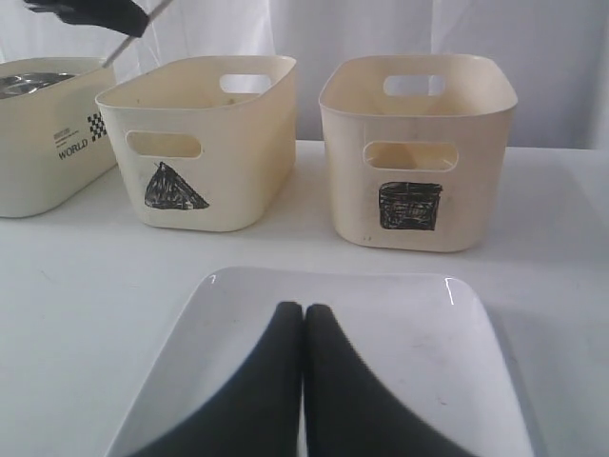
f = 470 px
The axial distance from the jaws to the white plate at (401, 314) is 0.223 m.
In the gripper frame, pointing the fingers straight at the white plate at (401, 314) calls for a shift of 0.081 m right and 0.138 m down.
